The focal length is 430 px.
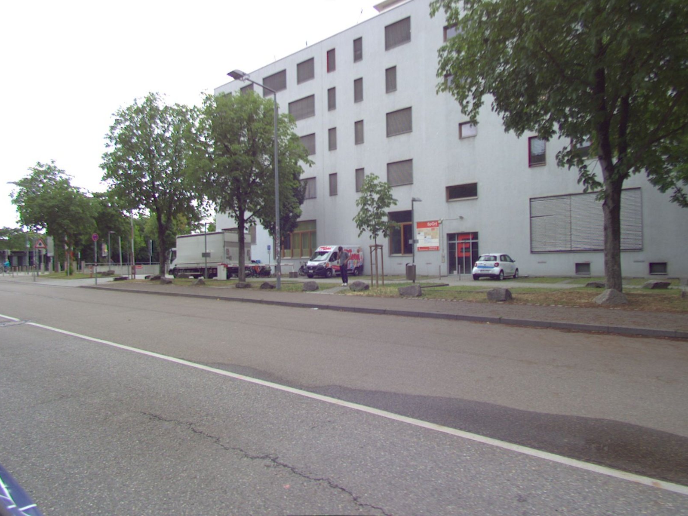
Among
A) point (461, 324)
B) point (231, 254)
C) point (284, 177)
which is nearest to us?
point (461, 324)

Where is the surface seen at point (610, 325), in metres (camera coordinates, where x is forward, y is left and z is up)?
(8.18, -5.00, -1.23)

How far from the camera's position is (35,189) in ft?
127

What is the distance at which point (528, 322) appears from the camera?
9010 millimetres

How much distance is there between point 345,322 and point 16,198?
150 feet

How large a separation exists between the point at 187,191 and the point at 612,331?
22.8 m

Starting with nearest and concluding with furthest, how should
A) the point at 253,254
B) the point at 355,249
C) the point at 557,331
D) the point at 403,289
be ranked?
the point at 557,331 < the point at 403,289 < the point at 355,249 < the point at 253,254

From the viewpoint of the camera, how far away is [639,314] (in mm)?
8943

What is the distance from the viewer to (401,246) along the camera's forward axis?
36.0 metres

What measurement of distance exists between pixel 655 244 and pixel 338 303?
2062cm

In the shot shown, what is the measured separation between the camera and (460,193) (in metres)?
33.8

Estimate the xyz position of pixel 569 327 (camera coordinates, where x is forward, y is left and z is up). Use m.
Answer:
(8.36, -4.32, -1.30)

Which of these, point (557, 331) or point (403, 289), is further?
point (403, 289)

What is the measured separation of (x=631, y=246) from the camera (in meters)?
24.5

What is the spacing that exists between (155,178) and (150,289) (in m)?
7.04

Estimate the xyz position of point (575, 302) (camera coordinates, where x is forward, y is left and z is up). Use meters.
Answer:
(10.90, -5.80, -1.09)

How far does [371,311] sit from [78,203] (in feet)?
114

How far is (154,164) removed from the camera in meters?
23.9

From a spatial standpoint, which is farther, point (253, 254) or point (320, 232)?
point (253, 254)

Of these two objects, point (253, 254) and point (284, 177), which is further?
point (253, 254)

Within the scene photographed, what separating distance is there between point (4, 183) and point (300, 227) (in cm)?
2619

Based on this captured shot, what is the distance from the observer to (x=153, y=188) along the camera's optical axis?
26.6 metres

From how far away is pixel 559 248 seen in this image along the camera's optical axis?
2669 centimetres
